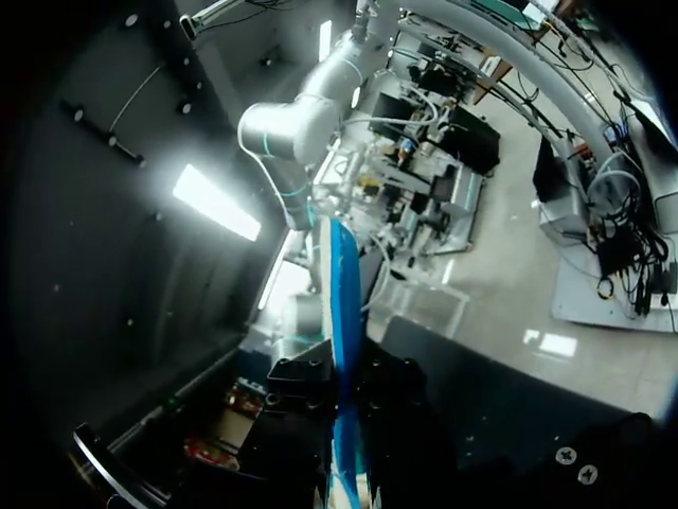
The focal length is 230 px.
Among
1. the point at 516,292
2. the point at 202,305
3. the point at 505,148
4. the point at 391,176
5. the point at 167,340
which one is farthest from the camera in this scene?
the point at 202,305

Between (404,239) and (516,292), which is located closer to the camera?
(516,292)

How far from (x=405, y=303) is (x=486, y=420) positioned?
94.63 inches

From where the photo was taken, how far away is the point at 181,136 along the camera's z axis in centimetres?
165.4

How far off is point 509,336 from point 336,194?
1574mm

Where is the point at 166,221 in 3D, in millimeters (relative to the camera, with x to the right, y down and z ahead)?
(-2156, -475, 2042)

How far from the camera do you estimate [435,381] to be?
0.360 metres

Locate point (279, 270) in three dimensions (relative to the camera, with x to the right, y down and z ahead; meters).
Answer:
(-1.543, 0.244, 5.075)

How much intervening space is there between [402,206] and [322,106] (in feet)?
11.600

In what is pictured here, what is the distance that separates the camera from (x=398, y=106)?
1.616 m

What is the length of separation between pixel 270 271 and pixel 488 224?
465.6cm

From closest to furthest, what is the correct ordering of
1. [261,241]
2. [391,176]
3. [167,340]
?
[391,176], [167,340], [261,241]

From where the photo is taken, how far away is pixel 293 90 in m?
3.020

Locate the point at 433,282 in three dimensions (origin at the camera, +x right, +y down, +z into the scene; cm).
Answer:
(60.7, 15.2, 145.2)

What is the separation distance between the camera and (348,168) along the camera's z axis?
1756mm

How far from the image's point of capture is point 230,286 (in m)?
4.385

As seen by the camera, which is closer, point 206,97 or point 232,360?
point 206,97

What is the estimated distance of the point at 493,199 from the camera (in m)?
1.483

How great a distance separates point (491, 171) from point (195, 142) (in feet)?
10.287

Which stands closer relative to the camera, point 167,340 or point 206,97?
point 206,97

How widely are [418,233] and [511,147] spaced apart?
1792mm

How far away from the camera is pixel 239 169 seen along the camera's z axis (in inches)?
118.39

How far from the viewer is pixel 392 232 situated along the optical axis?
3.513 metres
